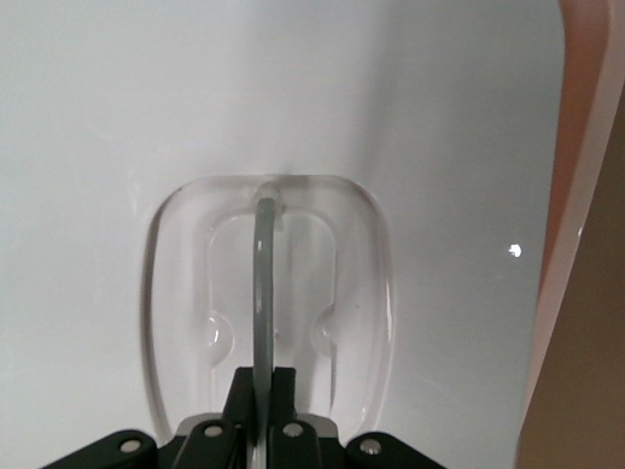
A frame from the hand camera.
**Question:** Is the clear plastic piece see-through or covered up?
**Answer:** see-through and uncovered

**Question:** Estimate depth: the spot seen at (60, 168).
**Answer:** 19.1 centimetres

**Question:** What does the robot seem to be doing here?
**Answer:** gripping or reaching for a thin grey bar

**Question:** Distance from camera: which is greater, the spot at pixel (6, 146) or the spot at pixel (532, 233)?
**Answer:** the spot at pixel (532, 233)

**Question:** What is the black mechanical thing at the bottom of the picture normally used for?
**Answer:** gripping objects

